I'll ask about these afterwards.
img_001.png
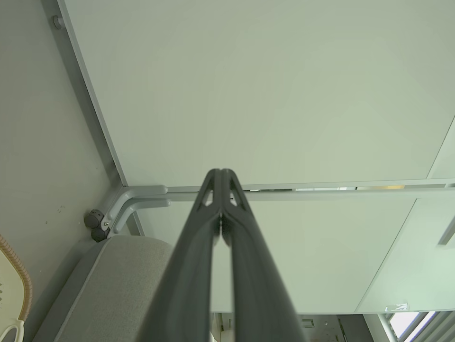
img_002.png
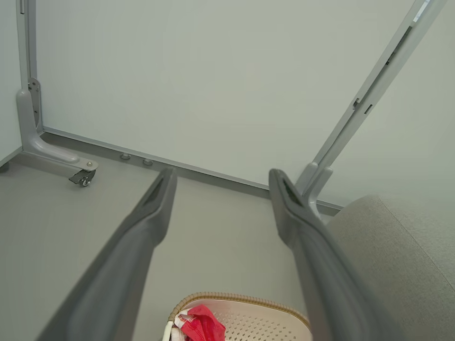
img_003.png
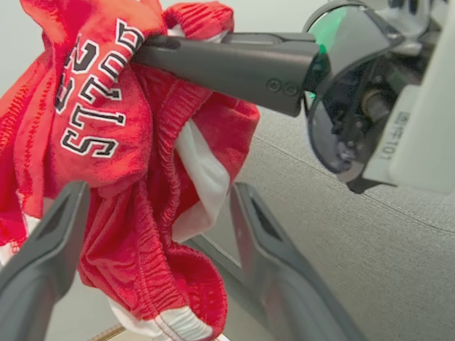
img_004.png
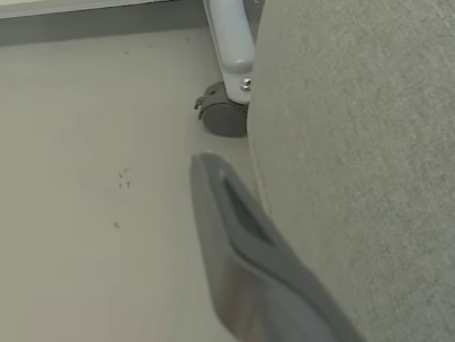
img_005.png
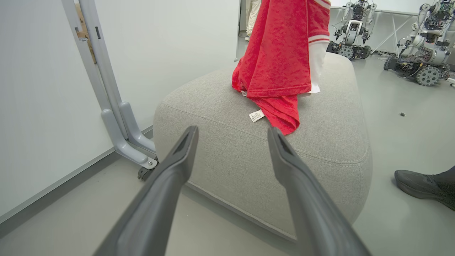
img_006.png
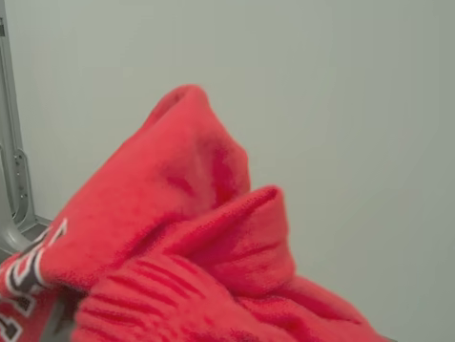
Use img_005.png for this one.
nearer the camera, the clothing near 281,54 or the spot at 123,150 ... The clothing near 281,54.
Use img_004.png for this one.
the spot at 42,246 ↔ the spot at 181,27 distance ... 37.7 centimeters.
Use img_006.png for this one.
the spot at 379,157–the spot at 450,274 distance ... 18.8 centimeters.
